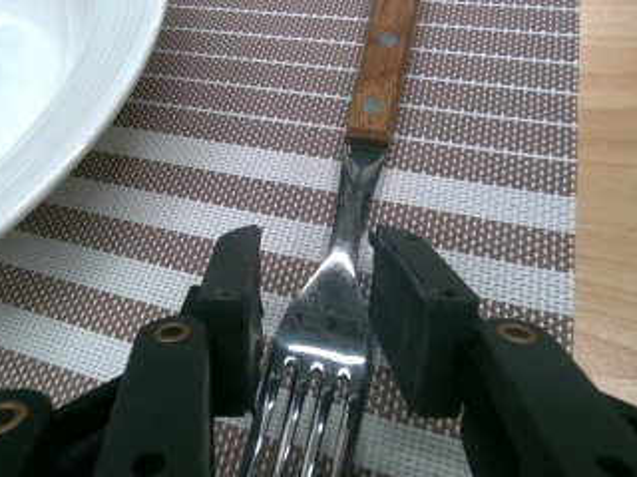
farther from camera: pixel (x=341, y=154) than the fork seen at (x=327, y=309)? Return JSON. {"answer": true}
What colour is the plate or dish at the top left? The dish at the top left is white.
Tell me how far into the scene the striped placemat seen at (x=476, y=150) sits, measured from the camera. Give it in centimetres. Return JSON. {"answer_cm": 13.2}
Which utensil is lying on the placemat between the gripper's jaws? A fork is lying on the placemat between the gripper's jaws.
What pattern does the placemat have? The placemat has a woven pattern of stripes.
